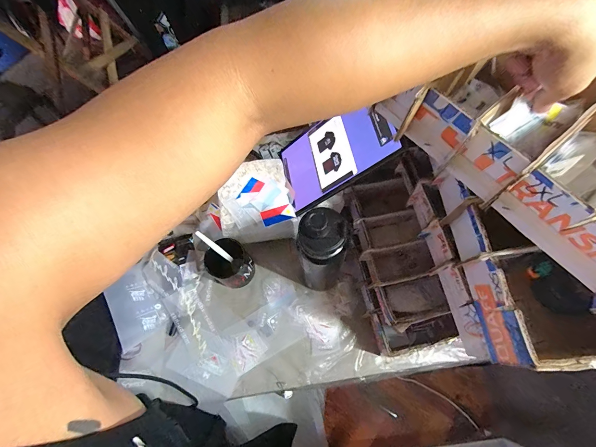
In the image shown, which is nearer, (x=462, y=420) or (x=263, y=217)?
(x=263, y=217)

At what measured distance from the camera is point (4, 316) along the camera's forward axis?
131 millimetres

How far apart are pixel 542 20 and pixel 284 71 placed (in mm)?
170

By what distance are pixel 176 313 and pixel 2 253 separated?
0.550 meters

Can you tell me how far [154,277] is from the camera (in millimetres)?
665

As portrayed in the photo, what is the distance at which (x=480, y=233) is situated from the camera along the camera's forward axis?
351 millimetres

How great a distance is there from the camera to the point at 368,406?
1.281 metres

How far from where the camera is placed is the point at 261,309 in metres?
0.644

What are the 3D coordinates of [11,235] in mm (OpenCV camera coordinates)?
(-126, 5, 131)

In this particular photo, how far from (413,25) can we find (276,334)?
1.874ft

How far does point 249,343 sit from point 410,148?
0.484 meters

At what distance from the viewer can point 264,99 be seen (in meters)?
0.196

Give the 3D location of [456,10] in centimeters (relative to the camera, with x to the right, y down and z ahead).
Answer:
(10.0, -13.4, 18.8)

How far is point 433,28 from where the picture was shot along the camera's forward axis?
7.39 inches

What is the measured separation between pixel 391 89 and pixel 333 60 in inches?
2.38

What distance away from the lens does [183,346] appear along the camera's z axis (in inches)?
24.09

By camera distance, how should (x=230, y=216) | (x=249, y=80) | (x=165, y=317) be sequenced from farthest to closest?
(x=165, y=317)
(x=230, y=216)
(x=249, y=80)

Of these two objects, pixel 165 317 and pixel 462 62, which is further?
pixel 165 317

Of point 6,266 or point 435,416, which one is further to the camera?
point 435,416

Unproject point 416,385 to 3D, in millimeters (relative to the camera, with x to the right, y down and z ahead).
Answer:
(513, 701, 1295)

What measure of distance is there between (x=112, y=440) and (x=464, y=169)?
457 millimetres

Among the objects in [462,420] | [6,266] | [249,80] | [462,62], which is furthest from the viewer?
[462,420]

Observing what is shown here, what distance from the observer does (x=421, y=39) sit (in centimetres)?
18.9
